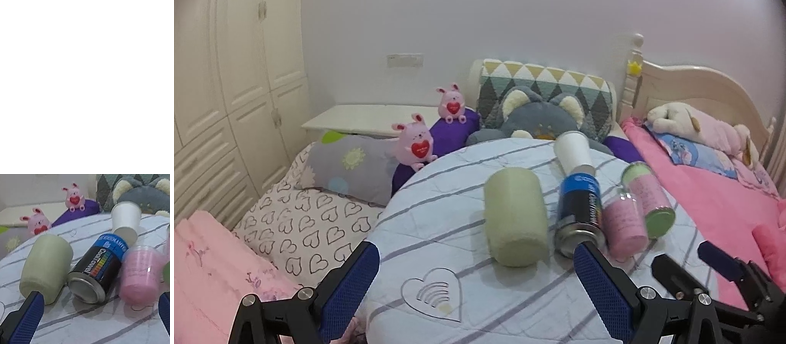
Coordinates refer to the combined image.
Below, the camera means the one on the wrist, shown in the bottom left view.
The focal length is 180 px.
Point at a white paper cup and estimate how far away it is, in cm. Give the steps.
Position in the image: (126, 222)
Endpoints: (111, 221), (139, 225)
Span in pixels = √((139 − 111)² + (225 − 221)²) = 28 px
Real span ≈ 6.0 cm
Distance from the camera = focal length × real span ÷ span in pixels = 180 × 6.0 ÷ 28 = 38.6 cm
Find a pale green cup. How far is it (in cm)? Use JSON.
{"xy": [45, 268], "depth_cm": 25.8}
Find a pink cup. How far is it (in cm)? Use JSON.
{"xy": [140, 277], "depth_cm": 22.7}
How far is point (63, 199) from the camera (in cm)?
146.3
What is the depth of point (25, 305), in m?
0.092
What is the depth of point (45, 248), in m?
0.283
